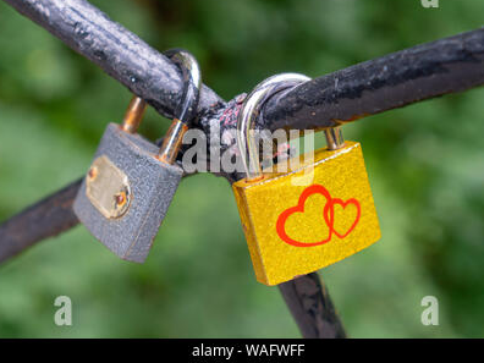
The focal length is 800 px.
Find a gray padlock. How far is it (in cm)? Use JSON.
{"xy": [137, 175], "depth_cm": 26.3}
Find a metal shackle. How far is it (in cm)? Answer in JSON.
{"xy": [183, 105], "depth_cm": 24.8}
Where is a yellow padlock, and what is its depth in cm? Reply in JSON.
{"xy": [301, 208], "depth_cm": 26.4}
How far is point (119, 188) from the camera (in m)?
0.267
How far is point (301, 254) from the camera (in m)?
0.266
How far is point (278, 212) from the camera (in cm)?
26.1
